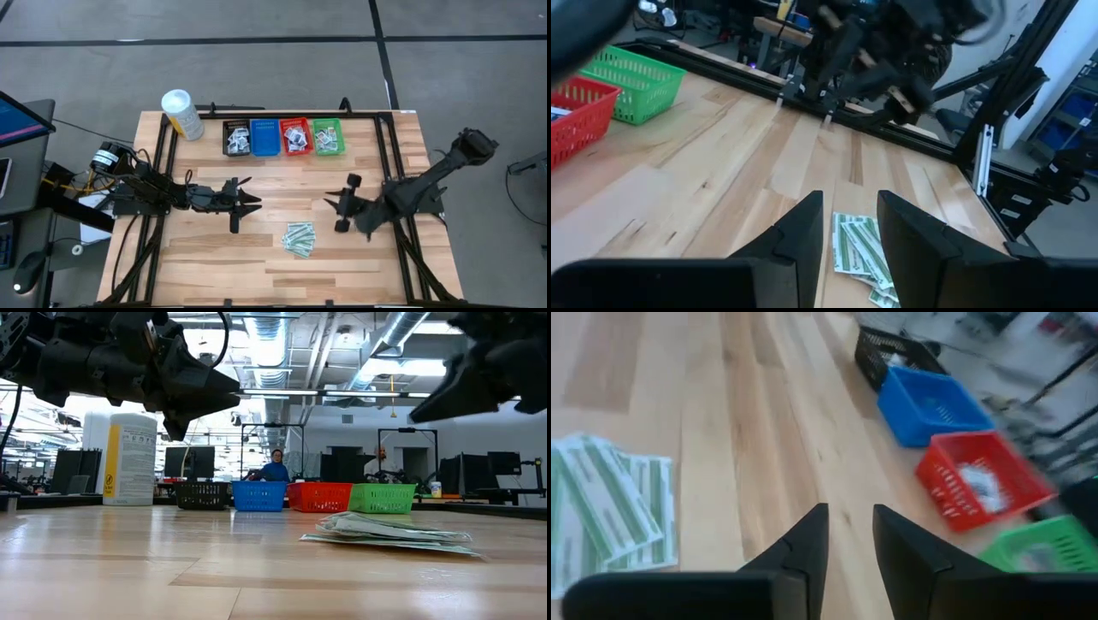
the strips seen at (610, 513) from gripper fingertips - 178 mm
